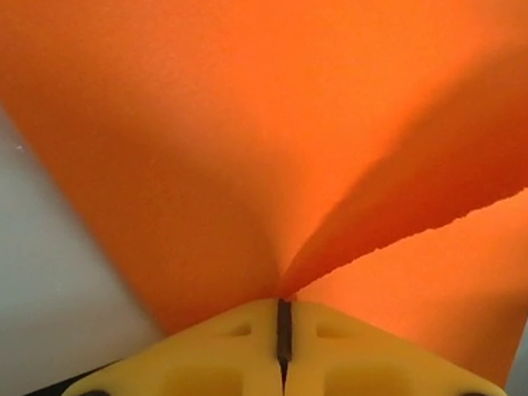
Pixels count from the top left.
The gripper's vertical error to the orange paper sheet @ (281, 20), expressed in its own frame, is 0.05 metres up.
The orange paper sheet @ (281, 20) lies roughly 0.05 metres from the fingertips.
